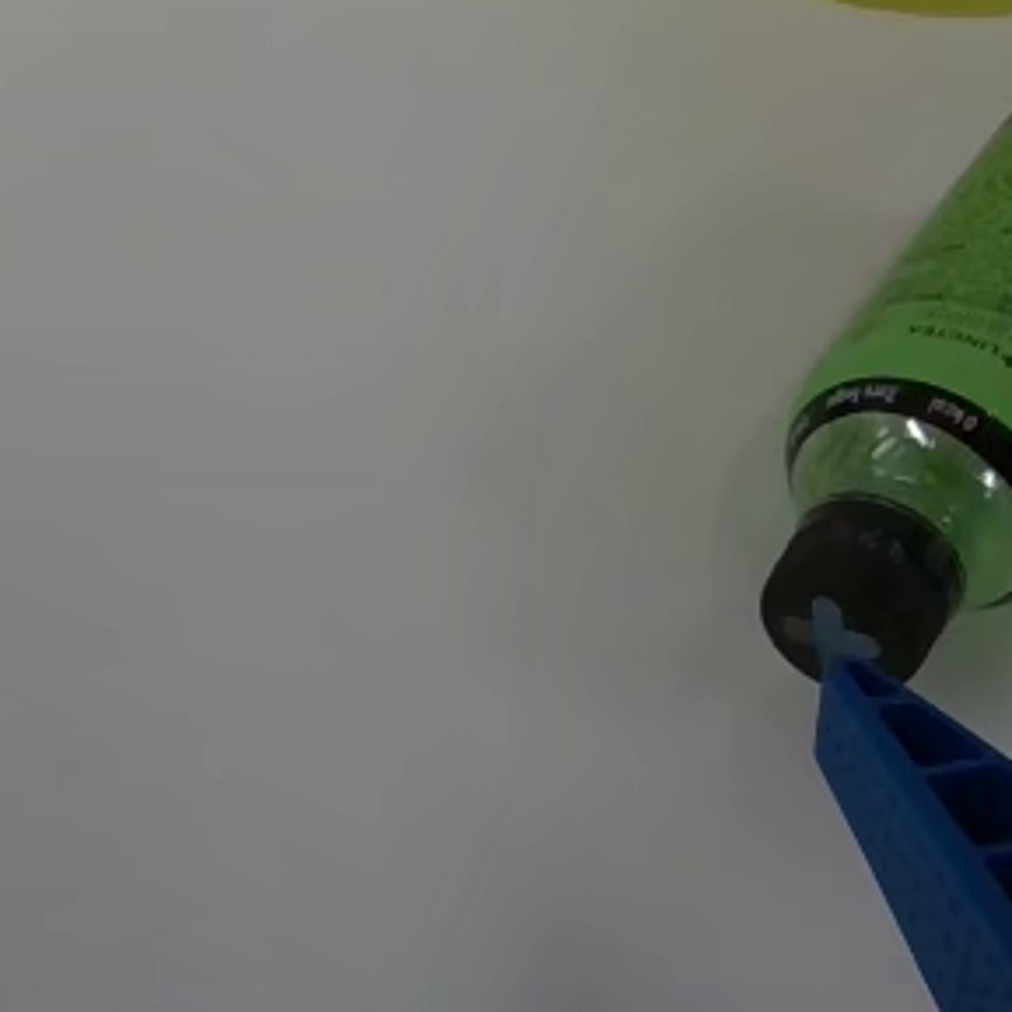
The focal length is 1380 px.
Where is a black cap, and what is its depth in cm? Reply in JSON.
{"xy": [842, 579], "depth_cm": 24.8}
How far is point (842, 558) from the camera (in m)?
0.25
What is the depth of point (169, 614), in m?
0.29
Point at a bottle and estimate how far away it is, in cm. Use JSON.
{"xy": [999, 393], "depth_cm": 25.9}
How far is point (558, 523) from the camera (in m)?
0.31
